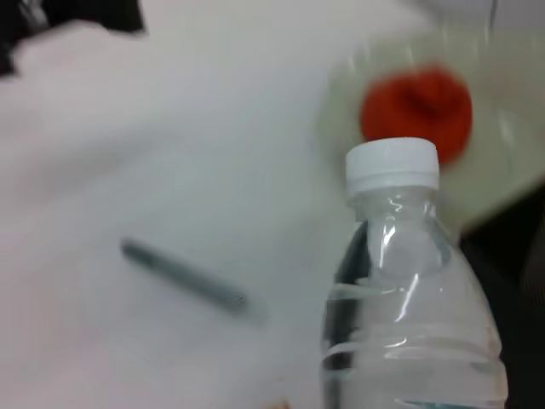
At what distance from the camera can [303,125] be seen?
0.485m

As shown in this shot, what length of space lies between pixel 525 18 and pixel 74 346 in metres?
0.484

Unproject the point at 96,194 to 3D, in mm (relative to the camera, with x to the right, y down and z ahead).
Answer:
(-159, -10, 455)

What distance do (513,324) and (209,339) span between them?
0.625ft

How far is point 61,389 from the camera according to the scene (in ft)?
1.108

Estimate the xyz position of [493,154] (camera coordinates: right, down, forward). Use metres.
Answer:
(0.178, -0.042, 0.429)

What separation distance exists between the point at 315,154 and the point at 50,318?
248 millimetres

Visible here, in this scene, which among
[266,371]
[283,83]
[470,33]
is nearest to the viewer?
[266,371]

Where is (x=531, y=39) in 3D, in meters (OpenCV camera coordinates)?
(0.213, -0.139, 0.437)

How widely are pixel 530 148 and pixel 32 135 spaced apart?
46.2 cm

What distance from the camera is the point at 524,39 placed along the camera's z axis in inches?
17.33

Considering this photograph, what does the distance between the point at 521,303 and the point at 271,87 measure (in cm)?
35.4

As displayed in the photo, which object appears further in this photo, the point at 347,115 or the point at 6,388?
the point at 347,115

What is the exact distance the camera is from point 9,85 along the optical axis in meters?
0.585

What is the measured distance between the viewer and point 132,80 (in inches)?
22.22

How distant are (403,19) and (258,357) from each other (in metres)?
0.421

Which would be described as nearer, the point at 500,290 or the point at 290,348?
the point at 500,290

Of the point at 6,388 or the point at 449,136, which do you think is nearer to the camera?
the point at 6,388

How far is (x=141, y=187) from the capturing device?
0.455m

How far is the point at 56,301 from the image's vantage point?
0.385m

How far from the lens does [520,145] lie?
43.1 cm

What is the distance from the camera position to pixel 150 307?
1.221ft

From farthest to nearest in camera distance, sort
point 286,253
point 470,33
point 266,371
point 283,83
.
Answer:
point 283,83, point 470,33, point 286,253, point 266,371
